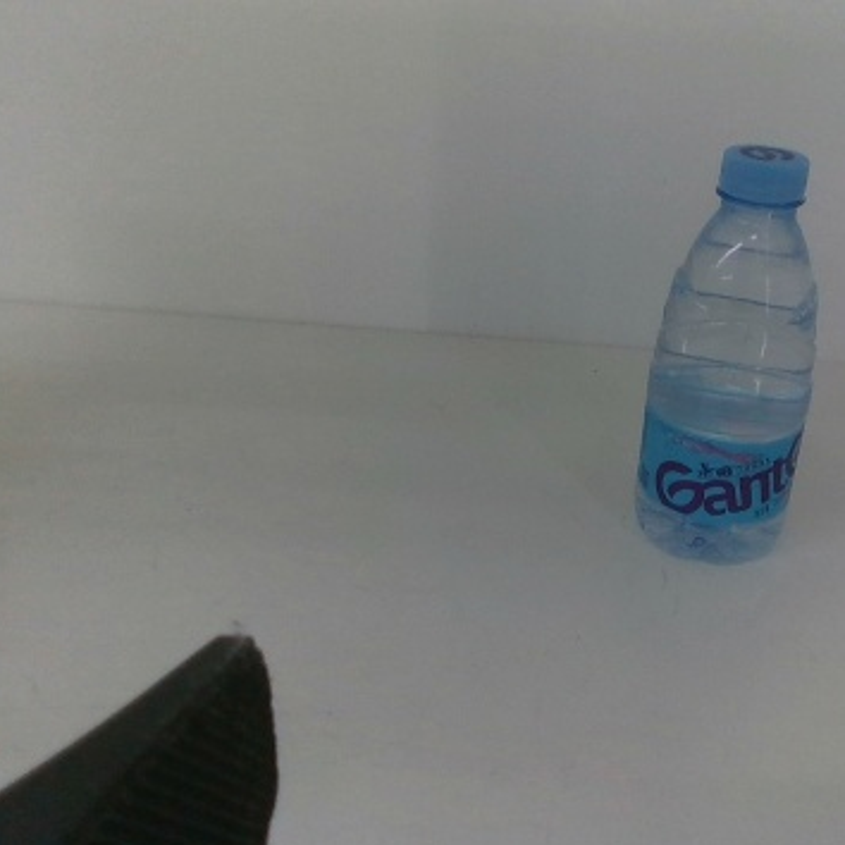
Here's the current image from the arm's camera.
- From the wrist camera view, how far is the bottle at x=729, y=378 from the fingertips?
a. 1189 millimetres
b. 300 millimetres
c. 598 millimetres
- b.
